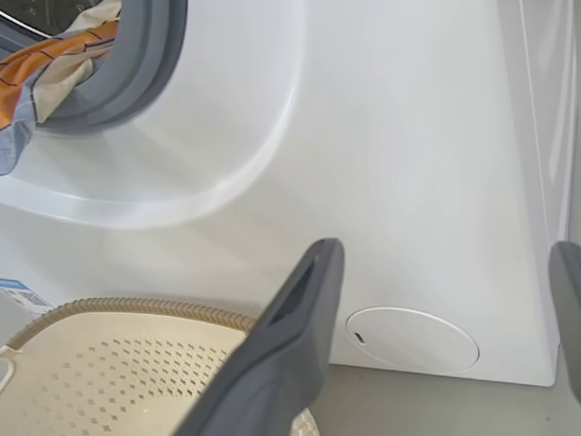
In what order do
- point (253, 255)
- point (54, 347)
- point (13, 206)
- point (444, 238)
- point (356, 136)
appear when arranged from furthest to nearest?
point (54, 347) → point (13, 206) → point (253, 255) → point (444, 238) → point (356, 136)

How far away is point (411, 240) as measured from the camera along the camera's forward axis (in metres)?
0.300

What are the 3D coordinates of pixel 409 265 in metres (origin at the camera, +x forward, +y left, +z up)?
(0.319, -0.073, -0.031)

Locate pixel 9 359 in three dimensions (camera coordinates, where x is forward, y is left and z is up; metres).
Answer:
(0.519, 0.231, -0.118)

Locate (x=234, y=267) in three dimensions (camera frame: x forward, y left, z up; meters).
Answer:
(0.402, 0.037, -0.036)

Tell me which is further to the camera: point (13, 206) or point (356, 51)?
point (13, 206)

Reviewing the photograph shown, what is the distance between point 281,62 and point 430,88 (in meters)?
0.076

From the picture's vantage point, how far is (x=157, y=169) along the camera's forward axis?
0.378 m

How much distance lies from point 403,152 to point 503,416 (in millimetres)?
276

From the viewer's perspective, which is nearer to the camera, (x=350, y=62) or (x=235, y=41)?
(x=350, y=62)

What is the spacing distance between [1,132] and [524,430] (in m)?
0.415

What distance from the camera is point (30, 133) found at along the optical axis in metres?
0.355

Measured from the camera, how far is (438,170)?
249 mm

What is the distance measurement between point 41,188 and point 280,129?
25.8 centimetres

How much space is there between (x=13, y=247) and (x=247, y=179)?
30.2cm

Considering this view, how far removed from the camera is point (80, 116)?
0.368m

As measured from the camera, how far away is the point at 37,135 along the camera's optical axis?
40.8 centimetres

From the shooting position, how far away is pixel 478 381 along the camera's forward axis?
0.435 metres

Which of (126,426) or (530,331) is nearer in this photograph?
(530,331)

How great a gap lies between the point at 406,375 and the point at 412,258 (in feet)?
0.661

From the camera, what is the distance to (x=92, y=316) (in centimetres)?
51.2

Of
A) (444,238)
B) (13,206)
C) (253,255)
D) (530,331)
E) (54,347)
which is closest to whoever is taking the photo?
(444,238)

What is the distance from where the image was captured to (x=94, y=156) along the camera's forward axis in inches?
15.69
